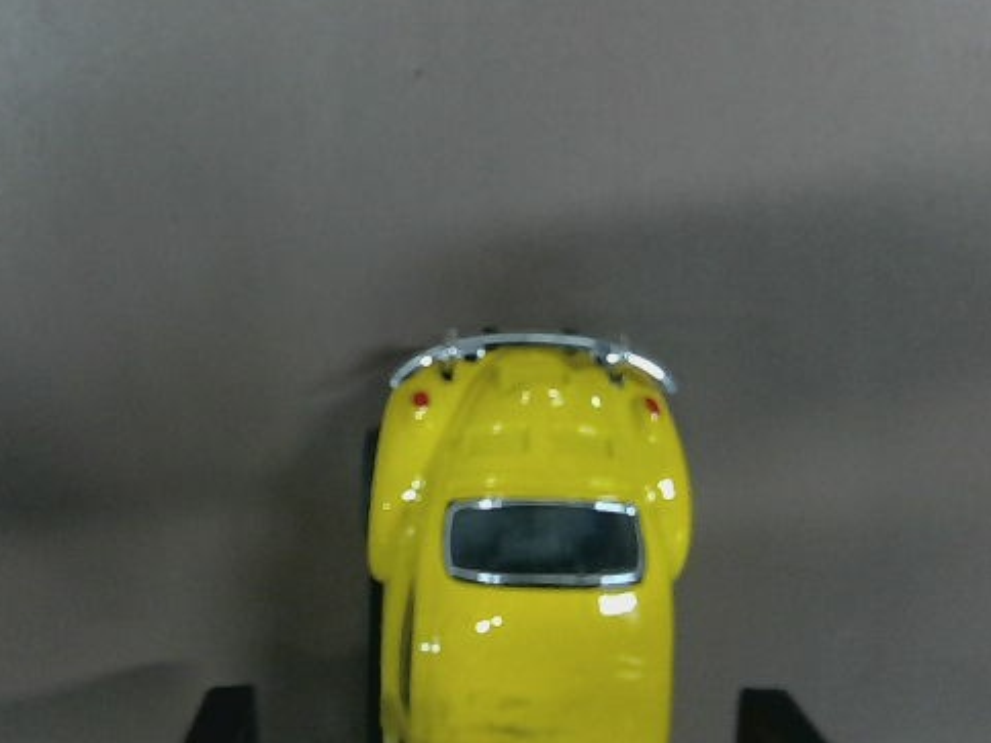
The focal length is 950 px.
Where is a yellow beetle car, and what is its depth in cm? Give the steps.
Location: (531, 516)
Edge pixels: (383, 601), (672, 608)
Span in the image = sqrt((672 - 383)^2 + (608 - 601)^2) = 289 px
Real span: about 3.9 cm
Depth = focal length * real span / span in the image = 950 * 3.9 / 289 = 12.8 cm
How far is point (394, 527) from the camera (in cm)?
13.1
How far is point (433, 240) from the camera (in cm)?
14.9
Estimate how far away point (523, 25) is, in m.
0.14
